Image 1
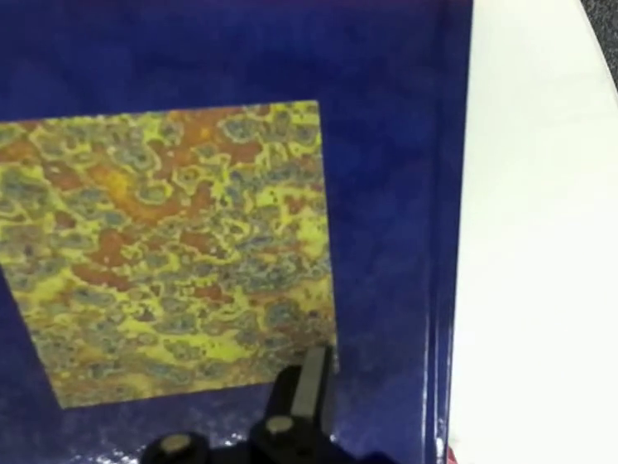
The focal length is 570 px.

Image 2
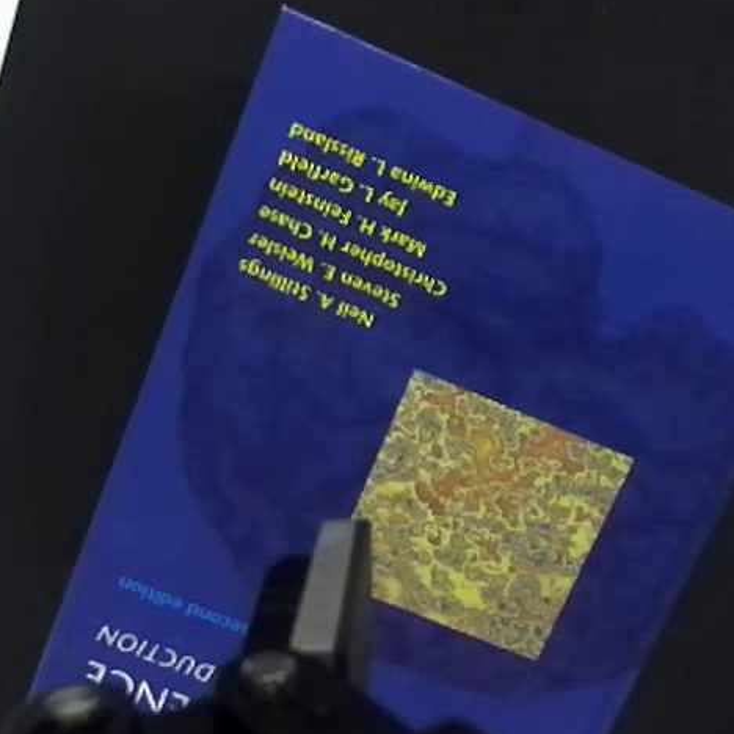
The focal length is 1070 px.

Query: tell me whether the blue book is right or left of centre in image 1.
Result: Left.
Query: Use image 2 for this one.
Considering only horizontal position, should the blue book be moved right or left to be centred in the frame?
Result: Left.
